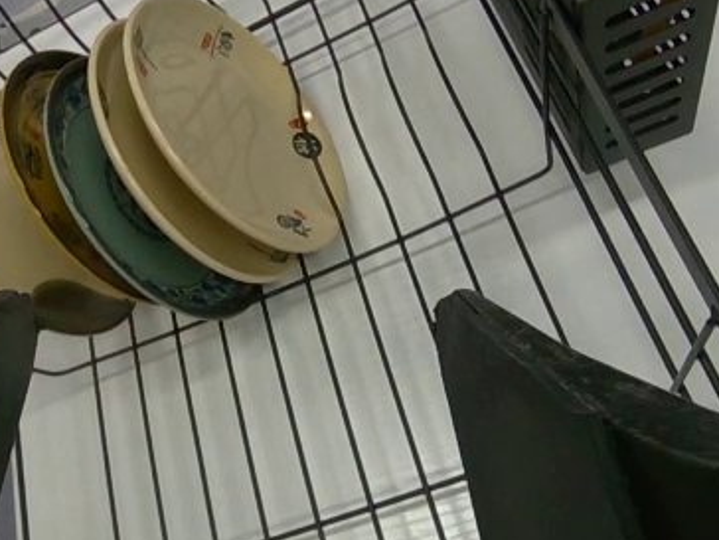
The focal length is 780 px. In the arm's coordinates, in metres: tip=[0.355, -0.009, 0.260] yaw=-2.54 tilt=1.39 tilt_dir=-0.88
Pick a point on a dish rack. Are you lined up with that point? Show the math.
Dish rack: at (243, 489)
Spot straight below the gripper: (488, 477)
Error right in the picture ~ -0.121 m
Error up in the picture ~ 0.003 m
Picture right, in the arm's axes = (cos(yaw), sin(yaw)) = (cos(-2.54), sin(-2.54)) = (-0.824, -0.566)
Picture up, in the arm's axes = (-sin(yaw), cos(yaw)) = (0.566, -0.824)
Move = error right * picture right + error up * picture up = -0.121 * (-0.824, -0.566) + 0.003 * (0.566, -0.824) = (0.101, 0.066) m
Goal = tip + move = (0.355, -0.009) + (0.101, 0.066) = (0.456, 0.057) m
Distance to move = sqrt(0.101**2 + 0.066**2) = 0.121 m
Lined up (within 0.02 m)? 0.121 >= 0.02, so no
